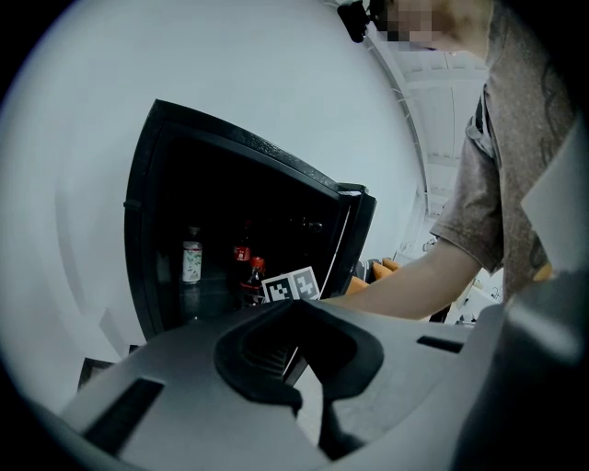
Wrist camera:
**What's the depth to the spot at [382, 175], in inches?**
46.6 inches or so.

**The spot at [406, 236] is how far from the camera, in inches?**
That's 110.1 inches.

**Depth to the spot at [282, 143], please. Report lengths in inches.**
It's 21.1 inches away.

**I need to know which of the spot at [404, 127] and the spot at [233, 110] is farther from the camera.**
The farther one is the spot at [404, 127].

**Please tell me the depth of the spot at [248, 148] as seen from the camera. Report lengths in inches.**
Looks like 5.7 inches.

